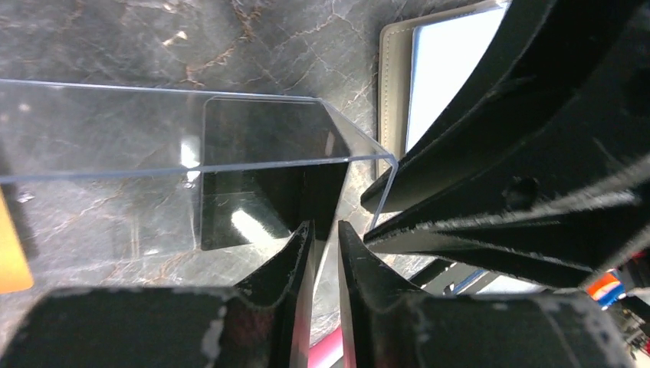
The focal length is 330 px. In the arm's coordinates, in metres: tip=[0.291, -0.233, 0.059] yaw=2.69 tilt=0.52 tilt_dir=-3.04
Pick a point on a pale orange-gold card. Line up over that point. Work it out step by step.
Pale orange-gold card: at (17, 280)
Spot straight below the gripper: (288, 172)
Gap right in the image ≈ -0.129 m
Gap up in the image ≈ -0.017 m
Image right, in the arm's axes = (cos(yaw), sin(yaw)) = (cos(2.69), sin(2.69)) = (-0.900, 0.436)
Image up, in the arm's axes = (-sin(yaw), cos(yaw)) = (-0.436, -0.900)
Move = gap right × image right + gap up × image up = -0.129 × (-0.900, 0.436) + (-0.017) × (-0.436, -0.900) = (0.124, -0.041) m
Target = tip + move = (0.291, -0.233) + (0.124, -0.041) = (0.415, -0.274) m
Distance to move = √(0.124² + (-0.041)²) = 0.131 m
Lined up before moving (within 0.02 m)? 0.131 ≥ 0.02, so no
